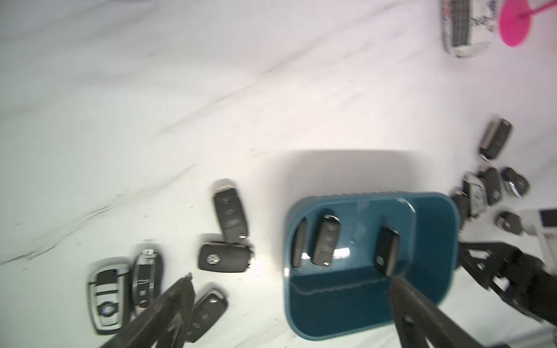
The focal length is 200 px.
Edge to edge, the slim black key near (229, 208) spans 3.2 centimeters.
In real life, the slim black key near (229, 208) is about 6.7 centimeters long.
